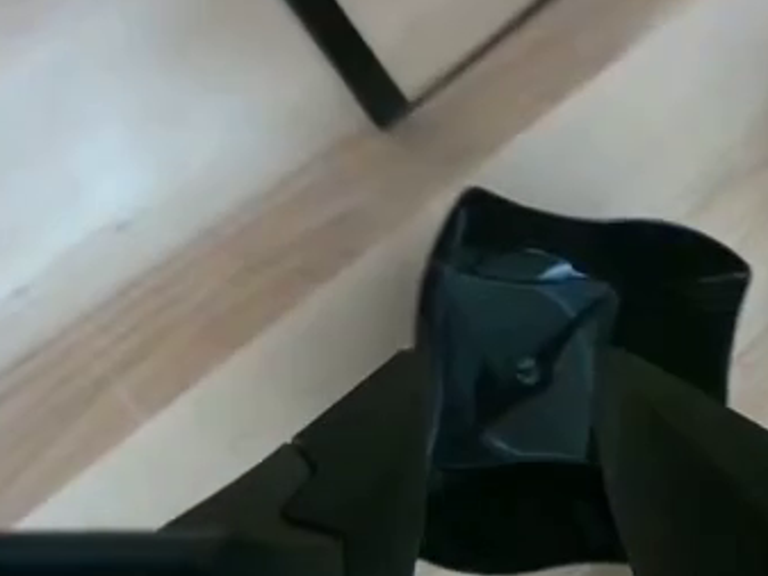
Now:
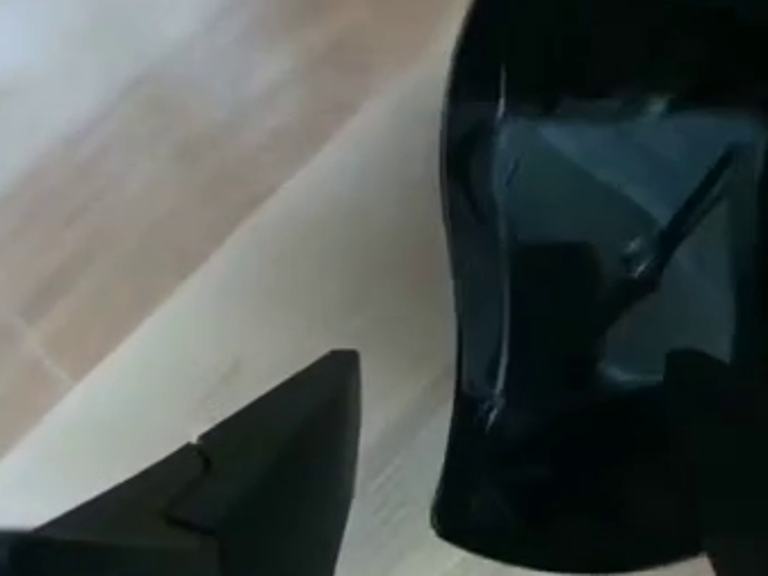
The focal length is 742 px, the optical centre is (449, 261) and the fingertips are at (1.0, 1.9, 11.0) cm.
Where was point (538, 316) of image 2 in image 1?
[463, 409]
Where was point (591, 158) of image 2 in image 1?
[505, 304]
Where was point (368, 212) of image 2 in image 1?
[354, 324]
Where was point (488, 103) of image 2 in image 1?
[444, 264]
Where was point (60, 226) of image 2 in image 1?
[149, 316]
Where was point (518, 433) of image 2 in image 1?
[440, 485]
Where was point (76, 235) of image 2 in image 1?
[159, 322]
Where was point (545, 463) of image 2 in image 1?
[461, 501]
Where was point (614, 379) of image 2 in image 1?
[506, 452]
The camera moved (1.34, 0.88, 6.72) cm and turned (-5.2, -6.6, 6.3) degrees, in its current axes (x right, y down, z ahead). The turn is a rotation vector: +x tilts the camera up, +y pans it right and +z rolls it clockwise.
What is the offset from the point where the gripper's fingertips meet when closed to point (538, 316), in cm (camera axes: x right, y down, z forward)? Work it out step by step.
In image 1: (463, 409)
Lens distortion: small
Corrected for the turn = (463, 409) rotated by (5.2, 6.6, -6.3) degrees = (561, 334)
Disparity in x = 561 - 538 = 23 px
Pixels from centre = 561 - 449 = 112 px
Depth = (focal length · move right - pixels from centre · move ahead) / disparity = (742 · 1.34 - 112 · 6.72) / 23 = (994.28 - 752.64) / 23 = 241.64 / 23 = 10.5 cm
Right of the camera = (x - centre x) · depth / focal length = (538 - 449) · 10.5 / 742 = 1.3 cm
Down from the camera = (y - centre y) · depth / focal length = (316 - 261) · 10.5 / 742 = 0.8 cm
From the fingertips = (right, down, depth) - fingertips = (1.3, 0.8, 10.5) - (1.0, 1.9, 11.0) = (0.3, -1.1, -0.5) cm
Between the fingers? maybe
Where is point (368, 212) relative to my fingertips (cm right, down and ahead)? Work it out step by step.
In image 1: (354, 324)
Lens distortion: small
Corrected for the turn = (354, 324) rotated by (5.2, 6.6, -6.3) degrees = (444, 262)
Disparity in x = 444 - 368 = 76 px
Pixels from centre = 444 - 449 = -5 px
Depth = (focal length · move right - pixels from centre · move ahead) / disparity = (742 · 1.34 - (-5) · 6.72) / 76 = (994.28 - (-33.6)) / 76 = 1027.88 / 76 = 13.5 cm
Right of the camera = (x - centre x) · depth / focal length = (368 - 449) · 13.5 / 742 = -1.5 cm
Down from the camera = (y - centre y) · depth / focal length = (212 - 261) · 13.5 / 742 = -0.9 cm
From the fingertips = (right, down, depth) - fingertips = (-1.5, -0.9, 13.5) - (1.0, 1.9, 11.0) = (-2.5, -2.8, 2.5) cm
Between the fingers? no
